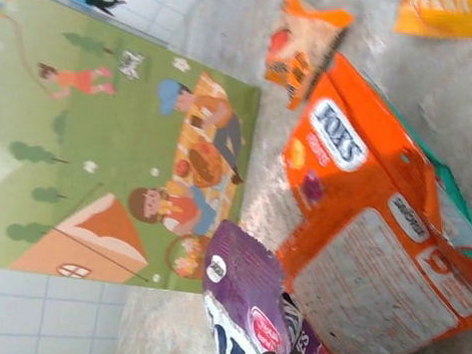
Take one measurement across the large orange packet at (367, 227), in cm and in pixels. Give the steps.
Actual size ≈ 12.1 cm
Edge pixels: (303, 115), (432, 341)
Apparent size = √((432 − 303)² + (341 − 115)²) = 260 px
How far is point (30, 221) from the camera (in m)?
0.279
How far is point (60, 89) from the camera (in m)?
0.285
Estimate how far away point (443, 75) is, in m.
0.206
